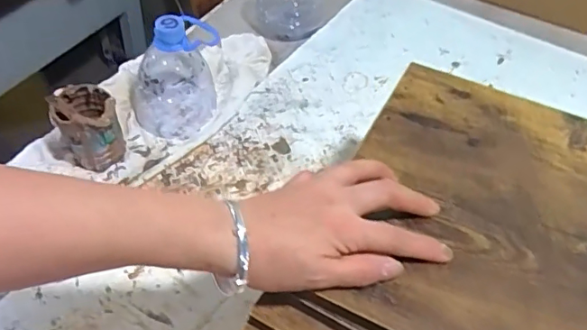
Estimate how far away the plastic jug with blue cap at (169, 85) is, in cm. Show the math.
Endpoints: (174, 14), (174, 139)
True size: about 14.5 cm
Size in the image = 139 - 14 = 125 px
Focal length: about 510 px
Distance from the camera = focal length * true size / size in the image = 510 * 14.5 / 125 = 59.2 cm
